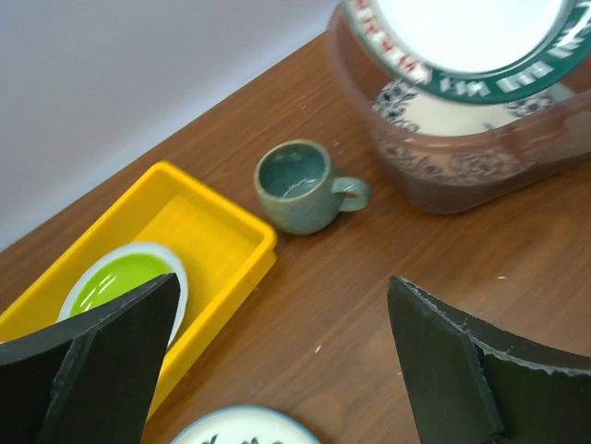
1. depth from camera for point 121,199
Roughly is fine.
0.51 meters
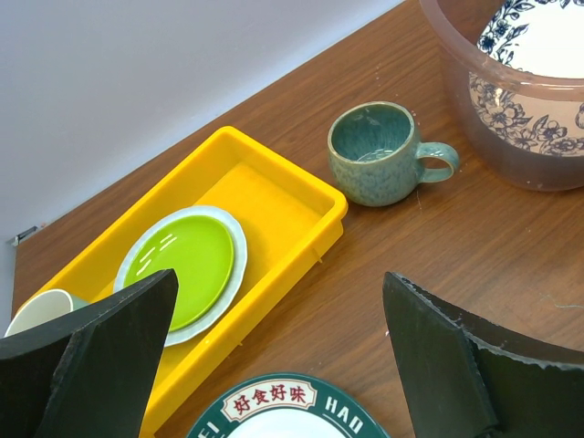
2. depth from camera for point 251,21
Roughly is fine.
0.58 meters
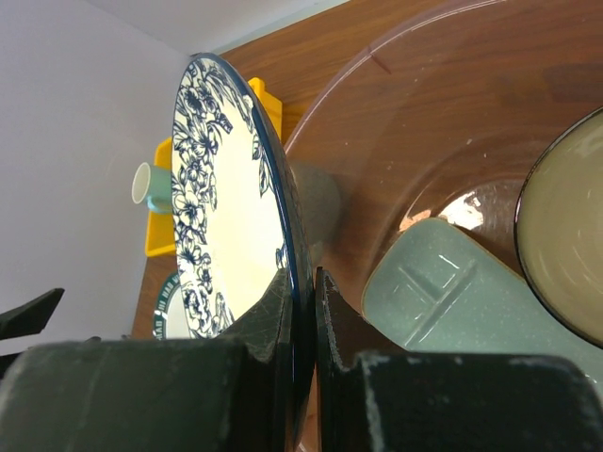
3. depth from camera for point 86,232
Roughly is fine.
0.83 meters
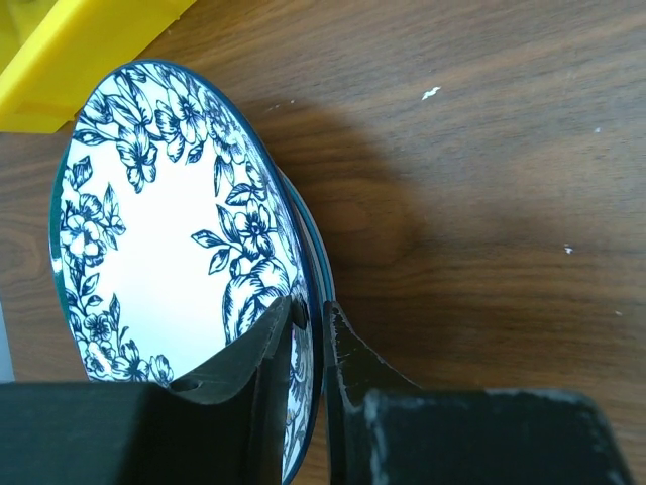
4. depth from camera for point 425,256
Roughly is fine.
0.19 meters
